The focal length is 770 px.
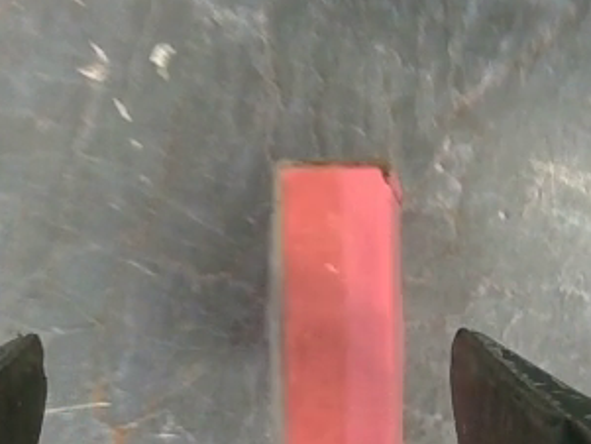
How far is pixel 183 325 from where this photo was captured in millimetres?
261

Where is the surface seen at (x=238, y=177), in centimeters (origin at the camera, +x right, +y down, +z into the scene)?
(-2.0, -1.5, 26.1)

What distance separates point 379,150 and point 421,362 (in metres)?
0.07

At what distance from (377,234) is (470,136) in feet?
0.30

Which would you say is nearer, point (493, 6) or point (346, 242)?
point (346, 242)

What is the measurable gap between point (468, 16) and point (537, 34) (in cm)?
2.2

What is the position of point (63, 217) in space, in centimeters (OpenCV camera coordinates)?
(-8.2, -0.2, 26.9)

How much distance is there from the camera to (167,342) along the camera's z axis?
10.30 inches

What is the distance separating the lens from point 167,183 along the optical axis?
26.4cm

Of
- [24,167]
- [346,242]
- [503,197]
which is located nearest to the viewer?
[346,242]

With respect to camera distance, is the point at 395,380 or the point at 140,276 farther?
the point at 140,276

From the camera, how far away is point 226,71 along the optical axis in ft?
0.86

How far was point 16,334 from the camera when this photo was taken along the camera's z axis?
270mm

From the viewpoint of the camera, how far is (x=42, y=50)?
273 millimetres

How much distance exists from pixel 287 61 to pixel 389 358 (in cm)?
12.2

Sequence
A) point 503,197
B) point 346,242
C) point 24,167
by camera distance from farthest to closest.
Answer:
1. point 24,167
2. point 503,197
3. point 346,242

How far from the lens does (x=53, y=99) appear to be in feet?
0.89

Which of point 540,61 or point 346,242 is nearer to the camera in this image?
point 346,242

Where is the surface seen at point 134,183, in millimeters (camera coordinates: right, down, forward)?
(-56, -13, 266)

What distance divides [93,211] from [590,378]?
0.568 feet

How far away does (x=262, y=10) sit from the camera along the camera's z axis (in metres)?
0.26

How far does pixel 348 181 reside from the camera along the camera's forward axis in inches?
6.79

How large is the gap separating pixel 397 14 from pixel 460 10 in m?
0.02
